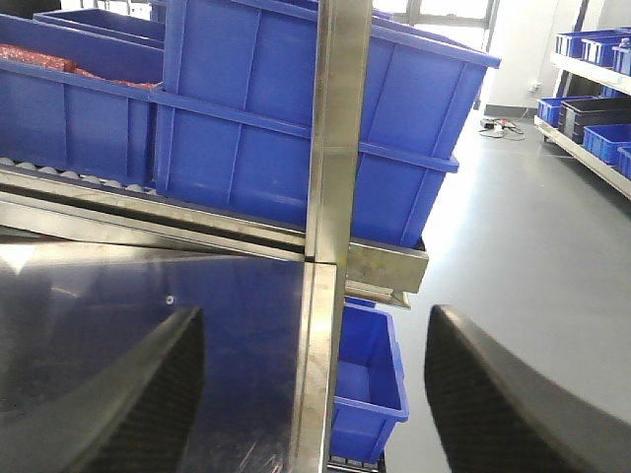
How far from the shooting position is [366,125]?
0.72 m

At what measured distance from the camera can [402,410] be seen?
98.7 cm

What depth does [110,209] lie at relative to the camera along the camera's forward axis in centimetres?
75.0

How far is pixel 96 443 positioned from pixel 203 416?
0.41 meters

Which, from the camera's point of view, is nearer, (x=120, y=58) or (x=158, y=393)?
(x=158, y=393)

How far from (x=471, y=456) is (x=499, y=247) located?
2634 millimetres

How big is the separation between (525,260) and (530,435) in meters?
2.59

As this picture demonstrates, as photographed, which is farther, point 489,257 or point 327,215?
point 489,257

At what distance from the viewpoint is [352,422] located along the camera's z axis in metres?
1.00

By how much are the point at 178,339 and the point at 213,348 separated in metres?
0.45

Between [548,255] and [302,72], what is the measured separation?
87.86 inches

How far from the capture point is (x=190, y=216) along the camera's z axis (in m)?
0.75

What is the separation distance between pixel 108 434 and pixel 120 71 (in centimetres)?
107.5

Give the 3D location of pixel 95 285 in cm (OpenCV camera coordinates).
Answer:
(-27.9, 8.3, 62.3)

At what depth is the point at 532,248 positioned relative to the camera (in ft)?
8.45

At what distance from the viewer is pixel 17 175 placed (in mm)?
735

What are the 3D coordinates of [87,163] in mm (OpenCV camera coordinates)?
(-382, -96, 825)

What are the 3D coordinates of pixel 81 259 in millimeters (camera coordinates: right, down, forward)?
(-322, 55, 677)

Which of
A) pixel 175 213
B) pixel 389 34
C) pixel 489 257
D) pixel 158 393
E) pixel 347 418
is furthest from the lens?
pixel 489 257

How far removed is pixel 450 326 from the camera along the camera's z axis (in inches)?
4.19

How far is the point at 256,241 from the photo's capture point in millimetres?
756

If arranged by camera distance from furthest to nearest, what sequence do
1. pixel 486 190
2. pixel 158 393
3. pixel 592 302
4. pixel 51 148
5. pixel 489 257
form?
pixel 486 190
pixel 489 257
pixel 592 302
pixel 51 148
pixel 158 393
